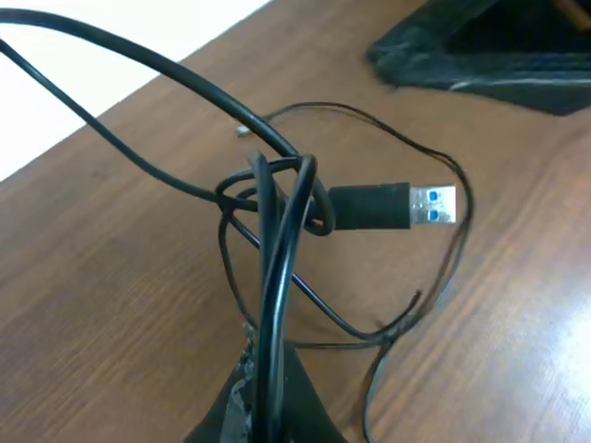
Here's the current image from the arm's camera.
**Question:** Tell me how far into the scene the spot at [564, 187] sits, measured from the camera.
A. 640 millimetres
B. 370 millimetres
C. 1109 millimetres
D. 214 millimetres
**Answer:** B. 370 millimetres

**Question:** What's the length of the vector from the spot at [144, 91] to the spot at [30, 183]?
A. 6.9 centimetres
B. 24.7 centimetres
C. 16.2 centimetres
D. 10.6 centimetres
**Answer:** C. 16.2 centimetres

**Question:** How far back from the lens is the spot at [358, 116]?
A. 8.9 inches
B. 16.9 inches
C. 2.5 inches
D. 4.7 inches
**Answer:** B. 16.9 inches

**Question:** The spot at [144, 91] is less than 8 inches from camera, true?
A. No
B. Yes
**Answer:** A. No

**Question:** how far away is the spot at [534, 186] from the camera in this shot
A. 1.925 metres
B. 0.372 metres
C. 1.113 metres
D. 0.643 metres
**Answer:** B. 0.372 metres

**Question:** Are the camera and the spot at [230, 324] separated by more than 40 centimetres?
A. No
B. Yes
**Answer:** A. No

